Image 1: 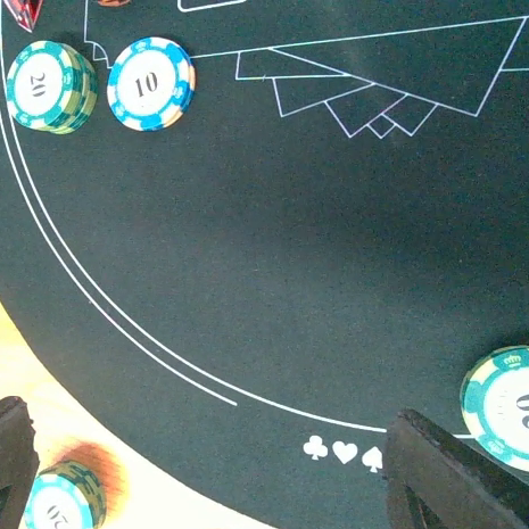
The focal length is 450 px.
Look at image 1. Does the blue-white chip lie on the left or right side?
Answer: left
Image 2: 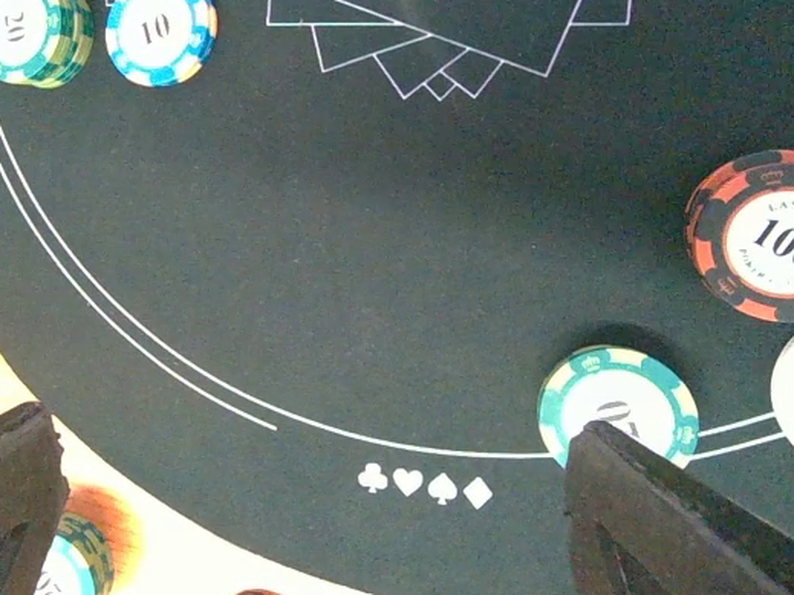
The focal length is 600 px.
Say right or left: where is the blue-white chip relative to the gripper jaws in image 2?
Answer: left
